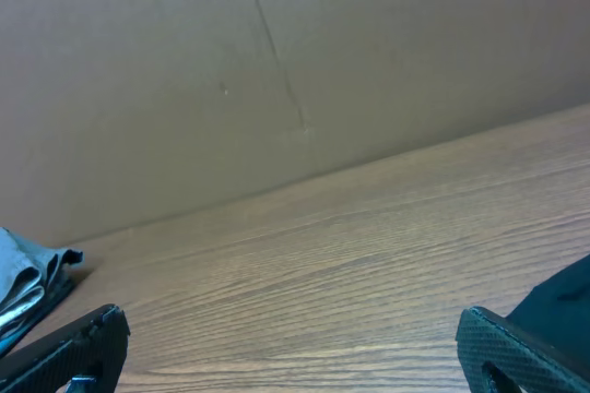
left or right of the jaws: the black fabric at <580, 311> right
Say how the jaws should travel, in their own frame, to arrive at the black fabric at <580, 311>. right 205 millimetres, down 108 millimetres, forward 122 millimetres
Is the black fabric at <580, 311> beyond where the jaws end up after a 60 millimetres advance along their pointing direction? yep
